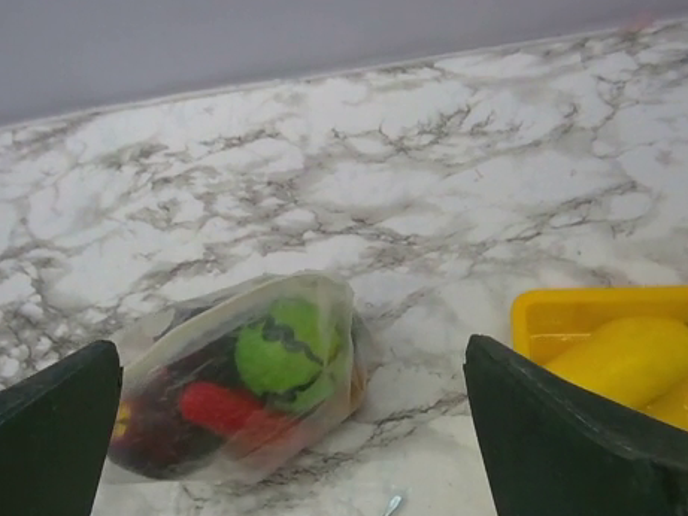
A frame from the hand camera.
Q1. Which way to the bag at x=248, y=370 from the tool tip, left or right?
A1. Left!

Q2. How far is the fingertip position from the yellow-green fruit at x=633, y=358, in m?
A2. Close to 0.358 metres.

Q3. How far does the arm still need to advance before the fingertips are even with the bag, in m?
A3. Something like 0.124 metres.

